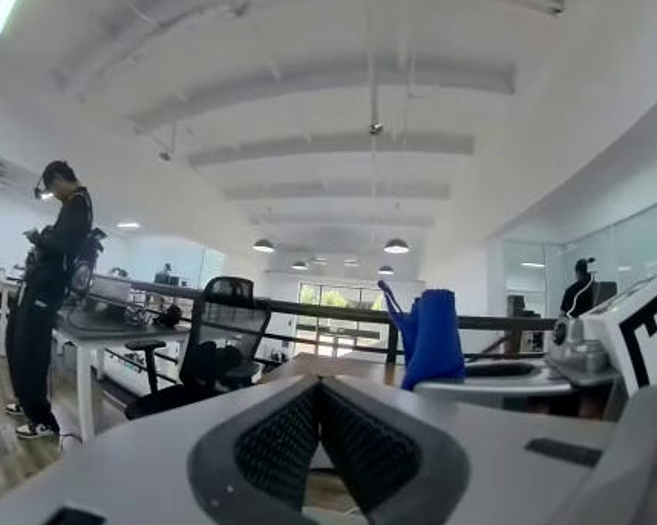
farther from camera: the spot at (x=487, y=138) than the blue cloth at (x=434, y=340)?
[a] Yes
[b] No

a

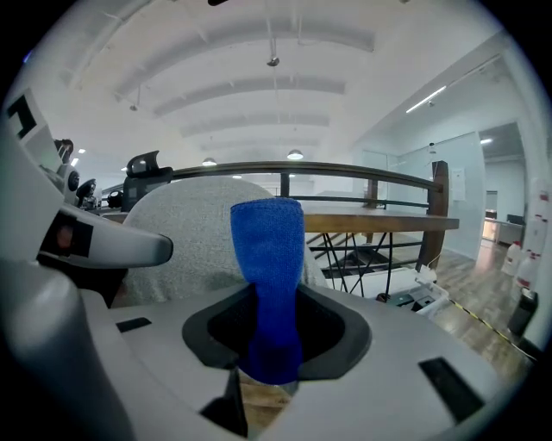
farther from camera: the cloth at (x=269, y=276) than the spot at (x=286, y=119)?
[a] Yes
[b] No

b

